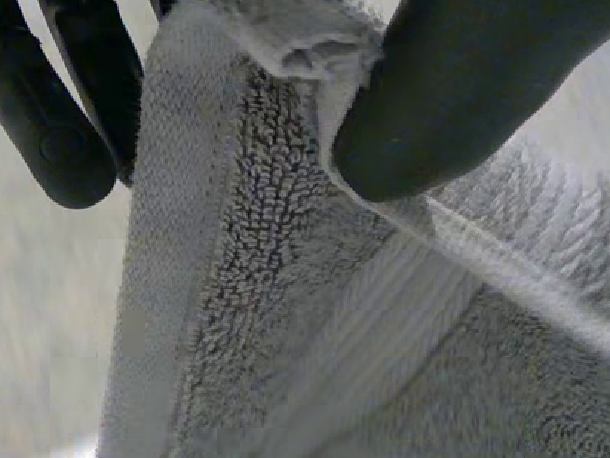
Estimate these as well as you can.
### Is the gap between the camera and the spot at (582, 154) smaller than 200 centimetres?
Yes.

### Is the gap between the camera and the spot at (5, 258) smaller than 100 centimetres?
Yes.

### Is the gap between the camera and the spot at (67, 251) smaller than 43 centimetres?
No.

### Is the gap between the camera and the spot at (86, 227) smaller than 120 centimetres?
Yes.

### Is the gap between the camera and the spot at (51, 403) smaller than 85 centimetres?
Yes.

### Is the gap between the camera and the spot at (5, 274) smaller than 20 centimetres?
No.

